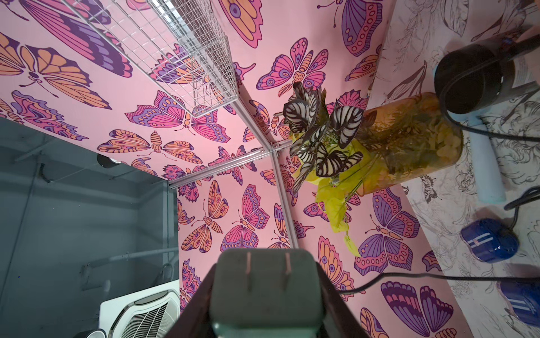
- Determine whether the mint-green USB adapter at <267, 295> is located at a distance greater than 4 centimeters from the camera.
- yep
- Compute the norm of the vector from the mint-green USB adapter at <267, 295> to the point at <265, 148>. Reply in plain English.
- The distance is about 74.5 centimeters.
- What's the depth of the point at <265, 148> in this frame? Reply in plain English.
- Estimated at 80.3 centimeters.
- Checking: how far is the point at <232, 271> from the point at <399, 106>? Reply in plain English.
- I'd say 42.0 centimeters.
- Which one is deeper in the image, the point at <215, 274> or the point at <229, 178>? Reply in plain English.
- The point at <229, 178>, by depth.
